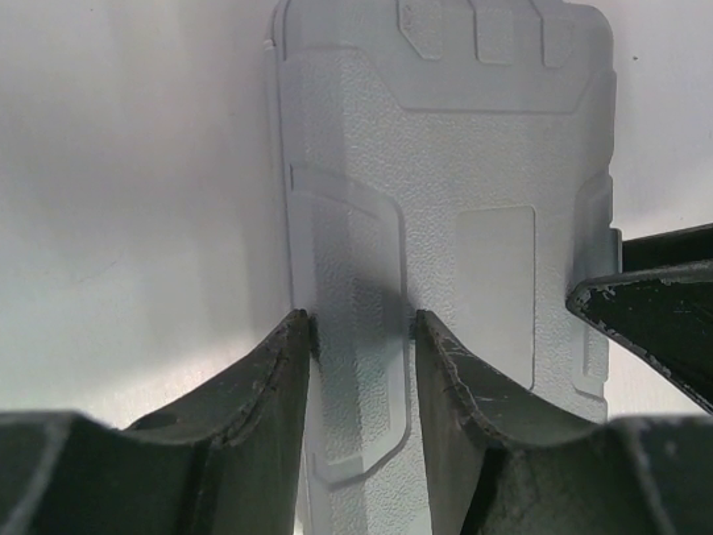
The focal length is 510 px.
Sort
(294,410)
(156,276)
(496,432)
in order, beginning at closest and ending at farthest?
(496,432) < (294,410) < (156,276)

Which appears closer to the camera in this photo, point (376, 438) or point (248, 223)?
point (376, 438)

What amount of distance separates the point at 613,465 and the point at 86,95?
0.537 ft

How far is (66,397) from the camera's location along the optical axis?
0.157 m

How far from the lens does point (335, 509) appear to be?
149mm

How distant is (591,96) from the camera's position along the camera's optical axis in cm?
16.4

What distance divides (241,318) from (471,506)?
0.121 meters

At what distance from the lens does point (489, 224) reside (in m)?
0.155

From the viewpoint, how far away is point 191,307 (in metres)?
0.170

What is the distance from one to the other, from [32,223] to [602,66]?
0.183 meters

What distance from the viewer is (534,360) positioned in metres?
0.169

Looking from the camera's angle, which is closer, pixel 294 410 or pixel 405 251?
pixel 294 410

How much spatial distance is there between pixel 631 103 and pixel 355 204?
0.184m

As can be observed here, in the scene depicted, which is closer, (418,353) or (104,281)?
(418,353)

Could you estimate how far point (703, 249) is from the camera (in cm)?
17.3

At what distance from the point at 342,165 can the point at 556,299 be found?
88 millimetres

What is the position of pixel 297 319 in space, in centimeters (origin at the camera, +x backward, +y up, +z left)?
(-13.6, -1.4, 1.6)

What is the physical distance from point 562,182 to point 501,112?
3.3cm

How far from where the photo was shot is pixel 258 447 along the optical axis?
0.079m

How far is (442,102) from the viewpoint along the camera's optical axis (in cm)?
14.2

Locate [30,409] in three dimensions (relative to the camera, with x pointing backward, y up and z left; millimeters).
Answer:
(-153, -42, 96)

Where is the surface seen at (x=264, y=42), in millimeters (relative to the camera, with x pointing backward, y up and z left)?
(-167, 73, 30)

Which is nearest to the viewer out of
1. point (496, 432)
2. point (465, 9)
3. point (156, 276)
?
point (496, 432)
